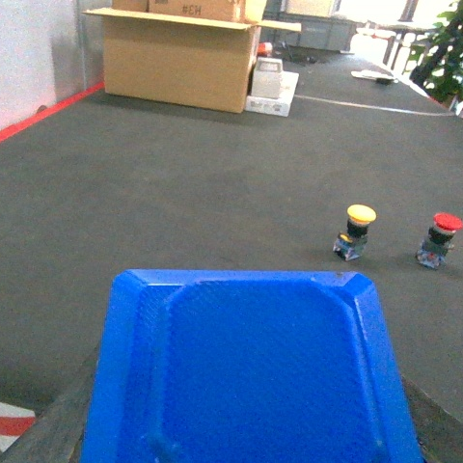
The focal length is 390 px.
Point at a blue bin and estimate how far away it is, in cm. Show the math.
Position in the image: (228, 367)
Edge pixels: (97, 366), (395, 366)
Apparent size = 395 - 97 = 298 px
Actual size ~ 5.2 cm
Distance = focal length * actual size / apparent size = 390 * 5.2 / 298 = 6.8 cm
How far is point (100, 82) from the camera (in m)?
1.430
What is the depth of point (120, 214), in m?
0.654
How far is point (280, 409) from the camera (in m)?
0.065
